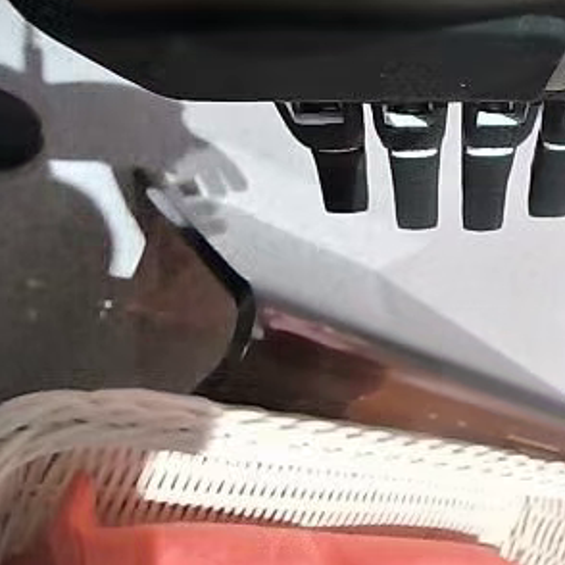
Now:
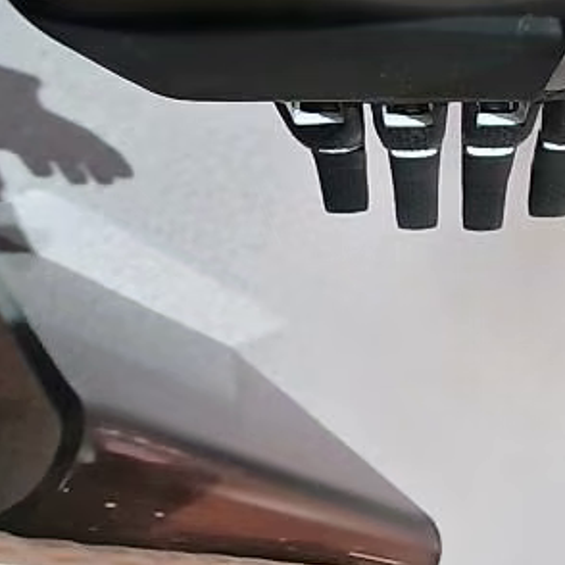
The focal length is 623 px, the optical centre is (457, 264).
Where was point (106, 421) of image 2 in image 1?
[273, 304]
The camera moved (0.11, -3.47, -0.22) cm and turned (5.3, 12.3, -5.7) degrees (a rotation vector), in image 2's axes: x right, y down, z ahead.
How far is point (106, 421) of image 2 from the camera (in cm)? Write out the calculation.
Same point in image 1: (273, 304)
Lens distortion: small
With the camera's turn undone = (273, 304) rotated by (-5.3, -12.3, 5.7) degrees = (106, 341)
Parallax in y = 341 − 421 = -80 px
Pixels from centre = 341 − 264 = 77 px
Depth = (focal length × move down − pixels from centre × move ahead) ÷ parallax = (623 × (-3.47) − 77 × (-0.22)) ÷ (-80) = (-2161.81 − (-16.94)) ÷ (-80) = -2144.87 ÷ (-80) = 26.8 cm
